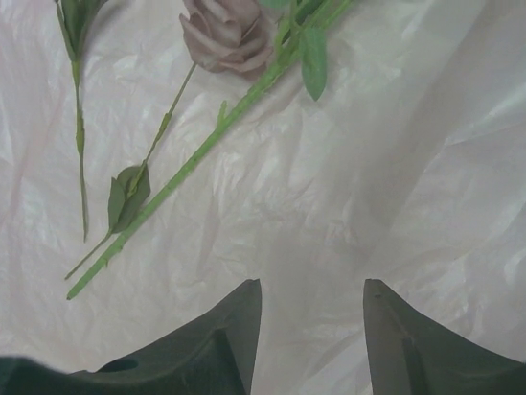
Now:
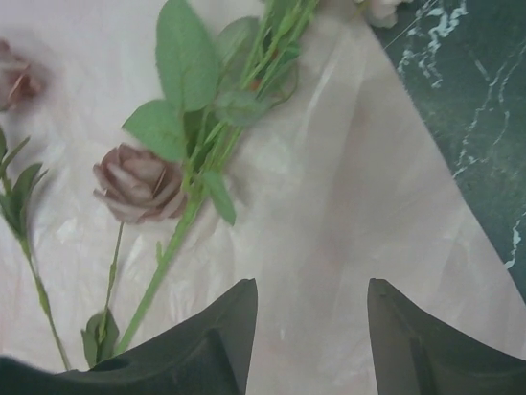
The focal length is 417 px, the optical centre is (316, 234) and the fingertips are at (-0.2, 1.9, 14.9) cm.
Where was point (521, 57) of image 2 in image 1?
out of view
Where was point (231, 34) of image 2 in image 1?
out of view
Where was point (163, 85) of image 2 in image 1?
out of view
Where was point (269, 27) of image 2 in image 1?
out of view
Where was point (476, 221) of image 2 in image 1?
out of view
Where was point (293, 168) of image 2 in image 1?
[393, 59]
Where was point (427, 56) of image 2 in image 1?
out of view
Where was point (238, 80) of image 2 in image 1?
out of view
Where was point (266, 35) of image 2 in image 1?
out of view
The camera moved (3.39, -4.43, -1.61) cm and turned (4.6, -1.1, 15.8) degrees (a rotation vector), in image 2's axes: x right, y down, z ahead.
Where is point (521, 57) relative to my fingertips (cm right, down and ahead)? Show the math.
Match in image 1: out of view, so can't triangulate
Depth ≈ 21.0 cm
Right of the camera = (x - centre x) · depth / focal length = (521 - 316) · 21.0 / 417 = 10.3 cm
Down from the camera = (y - centre y) · depth / focal length = (57 - 234) · 21.0 / 417 = -8.9 cm
From the fingertips = (right, down, depth) - fingertips = (10.3, -8.9, 21.0) - (-0.2, 1.9, 14.9) = (10.5, -10.8, 6.1) cm
Between the fingers? no
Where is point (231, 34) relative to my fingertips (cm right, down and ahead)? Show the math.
Match in image 1: out of view, so can't triangulate
Depth ≈ 21.6 cm
Right of the camera = (x - centre x) · depth / focal length = (231 - 316) · 21.6 / 417 = -4.4 cm
Down from the camera = (y - centre y) · depth / focal length = (34 - 234) · 21.6 / 417 = -10.4 cm
From the fingertips = (right, down, depth) - fingertips = (-4.4, -10.4, 21.6) - (-0.2, 1.9, 14.9) = (-4.2, -12.3, 6.7) cm
Between the fingers? no
